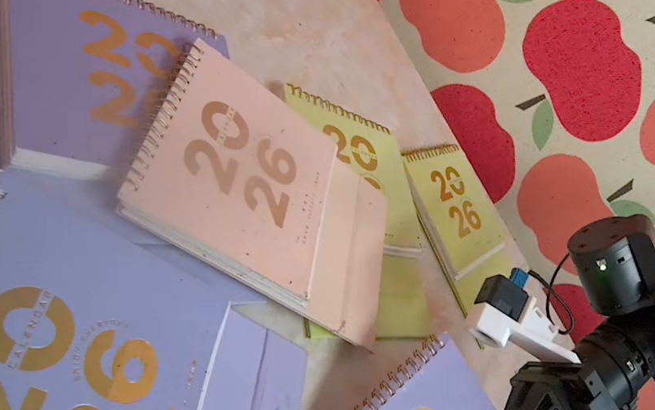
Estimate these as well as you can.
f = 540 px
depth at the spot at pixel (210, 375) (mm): 340
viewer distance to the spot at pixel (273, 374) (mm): 381
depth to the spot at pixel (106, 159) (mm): 359
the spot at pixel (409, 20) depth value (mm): 805
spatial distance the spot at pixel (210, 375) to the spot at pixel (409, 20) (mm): 615
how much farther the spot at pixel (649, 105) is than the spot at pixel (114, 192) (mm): 282
